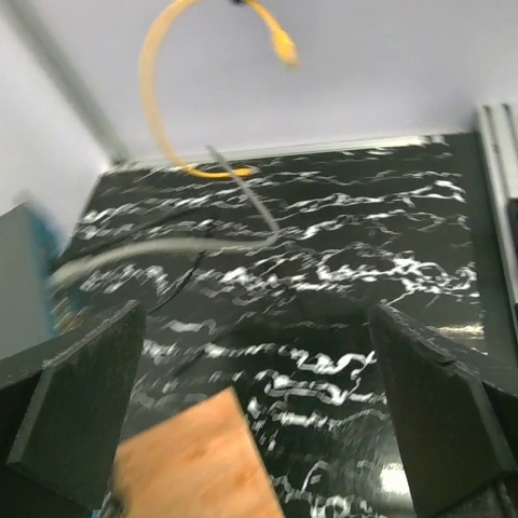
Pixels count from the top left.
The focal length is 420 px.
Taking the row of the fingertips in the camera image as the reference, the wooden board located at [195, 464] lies below it.
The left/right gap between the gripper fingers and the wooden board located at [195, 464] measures 8.2 cm to the left.
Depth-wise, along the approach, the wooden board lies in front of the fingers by 6.2 cm.
